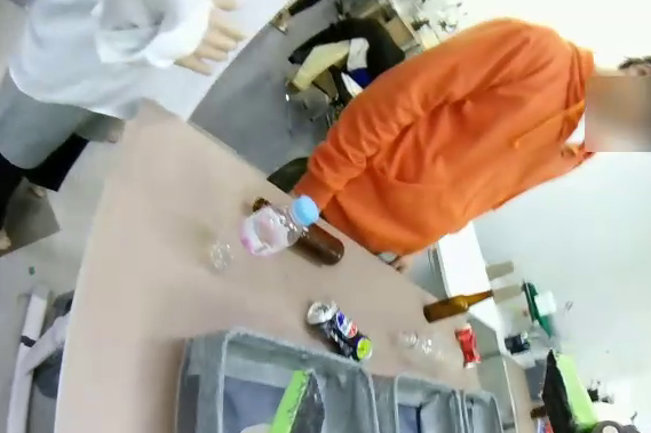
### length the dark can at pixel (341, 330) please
~0.135 m

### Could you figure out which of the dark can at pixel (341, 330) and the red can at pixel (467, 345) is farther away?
the red can

